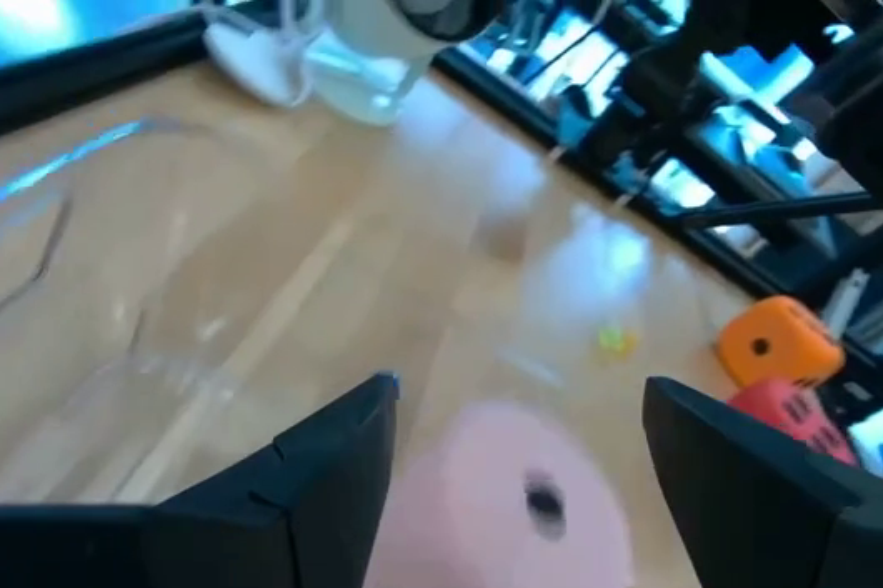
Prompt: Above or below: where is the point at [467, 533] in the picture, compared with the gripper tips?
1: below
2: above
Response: 1

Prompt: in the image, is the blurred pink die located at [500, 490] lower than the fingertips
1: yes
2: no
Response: 1

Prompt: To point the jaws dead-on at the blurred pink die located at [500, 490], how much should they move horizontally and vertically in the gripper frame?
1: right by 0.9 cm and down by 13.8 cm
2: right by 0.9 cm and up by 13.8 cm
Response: 1

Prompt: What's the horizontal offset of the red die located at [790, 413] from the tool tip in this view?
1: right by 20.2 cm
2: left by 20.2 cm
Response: 1

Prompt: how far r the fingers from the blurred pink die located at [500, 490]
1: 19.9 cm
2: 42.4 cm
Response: 1

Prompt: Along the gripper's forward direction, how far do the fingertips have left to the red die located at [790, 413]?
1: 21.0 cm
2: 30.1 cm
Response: 1

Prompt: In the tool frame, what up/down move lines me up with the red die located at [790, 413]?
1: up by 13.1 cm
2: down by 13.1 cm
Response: 2

